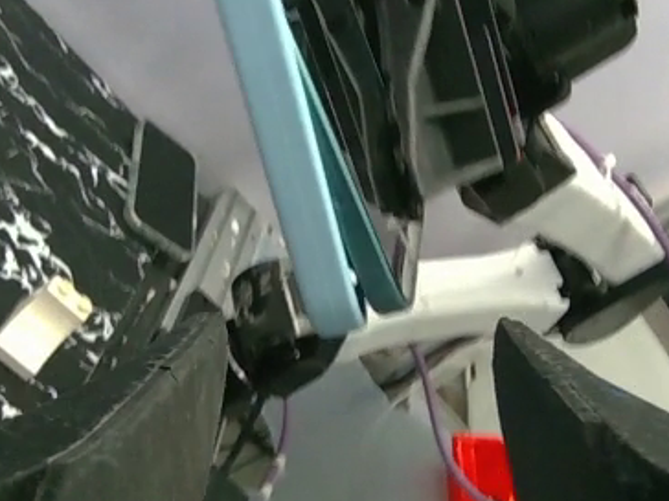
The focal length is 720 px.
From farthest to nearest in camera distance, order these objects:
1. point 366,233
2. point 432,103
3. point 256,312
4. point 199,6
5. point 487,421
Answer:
point 487,421 → point 199,6 → point 256,312 → point 432,103 → point 366,233

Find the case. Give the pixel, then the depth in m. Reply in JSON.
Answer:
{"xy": [252, 39], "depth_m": 0.138}

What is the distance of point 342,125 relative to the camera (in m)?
0.21

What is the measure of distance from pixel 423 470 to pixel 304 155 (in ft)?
2.48

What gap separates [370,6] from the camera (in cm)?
25.4

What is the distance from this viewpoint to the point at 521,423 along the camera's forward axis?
11.9 centimetres

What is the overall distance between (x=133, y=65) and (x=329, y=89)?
558 mm

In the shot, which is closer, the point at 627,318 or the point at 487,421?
the point at 627,318

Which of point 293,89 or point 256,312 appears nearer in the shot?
point 293,89

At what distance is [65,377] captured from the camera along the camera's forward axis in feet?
1.57

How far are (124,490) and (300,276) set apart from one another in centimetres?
7.7

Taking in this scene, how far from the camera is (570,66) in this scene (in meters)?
0.34

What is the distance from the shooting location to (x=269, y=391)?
0.51m

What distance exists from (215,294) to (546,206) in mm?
353

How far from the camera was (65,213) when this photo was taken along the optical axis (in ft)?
1.85

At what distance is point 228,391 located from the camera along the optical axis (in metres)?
0.53

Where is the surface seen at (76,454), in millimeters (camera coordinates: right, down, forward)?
(-28, 22, 78)

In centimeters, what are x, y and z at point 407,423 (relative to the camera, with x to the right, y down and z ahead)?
(8.8, 20.8, 86.9)
